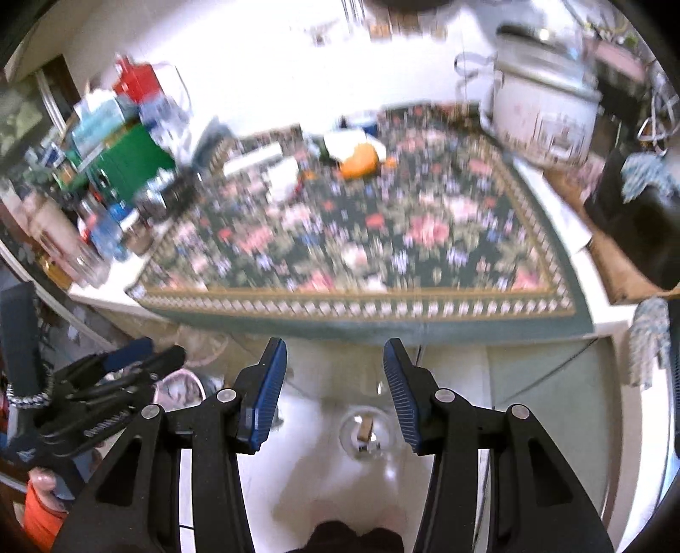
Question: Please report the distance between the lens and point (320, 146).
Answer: Its depth is about 46 cm.

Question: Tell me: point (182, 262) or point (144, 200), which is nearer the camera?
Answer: Point (182, 262) is closer to the camera.

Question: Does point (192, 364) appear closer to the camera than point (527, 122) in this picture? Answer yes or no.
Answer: no

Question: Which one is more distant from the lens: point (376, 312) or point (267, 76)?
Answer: Point (267, 76) sits farther back.

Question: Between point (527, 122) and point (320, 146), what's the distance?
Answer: My estimate is 40 cm.

